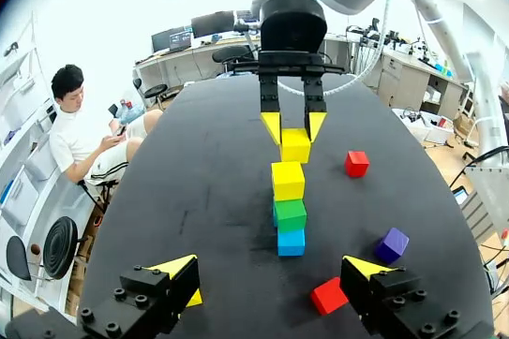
Measured across, the yellow cube at (288, 178) comes to 3.1 cm.
A gripper closing on the green cube at (290, 211) needs an opening of about 3.1 cm.
Looking at the red cube at (356, 161) and the green cube at (290, 211), what sits nearer the lens is the green cube.
